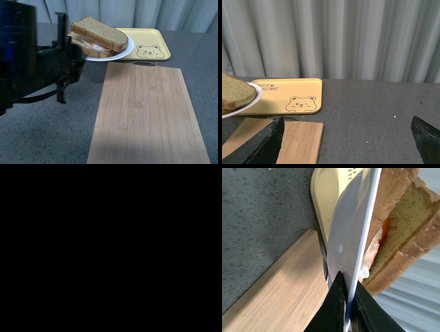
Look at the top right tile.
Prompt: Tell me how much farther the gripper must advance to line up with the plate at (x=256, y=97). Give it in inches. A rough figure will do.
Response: ~11 inches.

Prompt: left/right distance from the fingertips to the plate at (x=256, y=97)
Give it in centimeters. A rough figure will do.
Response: Left 22 centimeters.

